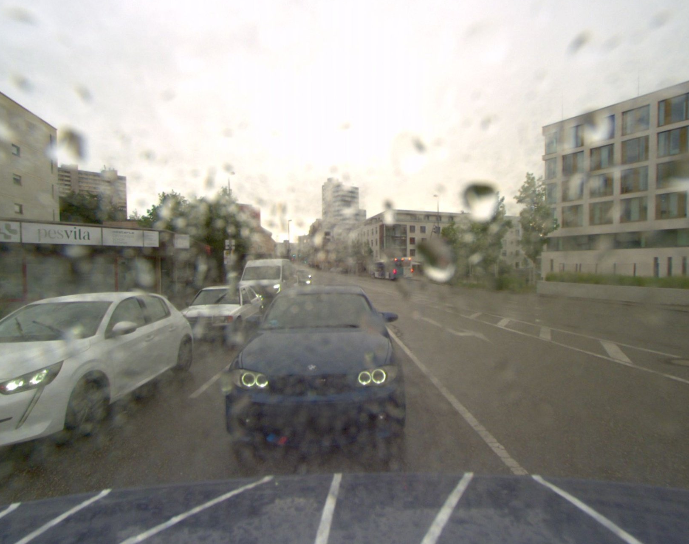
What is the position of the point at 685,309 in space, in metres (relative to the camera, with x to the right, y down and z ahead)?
(12.65, 1.41, 14.49)

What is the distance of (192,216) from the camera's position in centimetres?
4636

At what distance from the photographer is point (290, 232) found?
65.0 metres

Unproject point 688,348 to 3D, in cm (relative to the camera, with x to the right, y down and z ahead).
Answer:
(713, 158, 809)

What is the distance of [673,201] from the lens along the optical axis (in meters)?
40.9

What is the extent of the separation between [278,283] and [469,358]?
11.2 meters

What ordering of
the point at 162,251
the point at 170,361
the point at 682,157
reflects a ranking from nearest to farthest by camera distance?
the point at 170,361 < the point at 162,251 < the point at 682,157

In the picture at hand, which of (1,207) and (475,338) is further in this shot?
(1,207)

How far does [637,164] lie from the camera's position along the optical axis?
4327 cm

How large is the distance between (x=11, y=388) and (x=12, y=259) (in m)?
16.8

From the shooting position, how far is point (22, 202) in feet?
119

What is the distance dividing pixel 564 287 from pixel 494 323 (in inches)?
438

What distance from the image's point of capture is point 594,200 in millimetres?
46944

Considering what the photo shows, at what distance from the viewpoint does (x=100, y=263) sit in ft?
62.4

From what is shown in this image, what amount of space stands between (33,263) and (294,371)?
61.6 feet

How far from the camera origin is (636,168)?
43.5 metres

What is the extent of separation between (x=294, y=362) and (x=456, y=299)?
19287 mm

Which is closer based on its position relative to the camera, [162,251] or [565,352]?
[565,352]

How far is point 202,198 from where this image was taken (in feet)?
174

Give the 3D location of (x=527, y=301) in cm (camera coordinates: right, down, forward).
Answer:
(892, 149, 1896)

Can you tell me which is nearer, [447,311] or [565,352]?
[565,352]

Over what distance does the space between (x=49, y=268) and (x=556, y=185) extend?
54255 mm

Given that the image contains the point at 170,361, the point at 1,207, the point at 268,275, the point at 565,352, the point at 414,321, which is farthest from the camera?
the point at 1,207
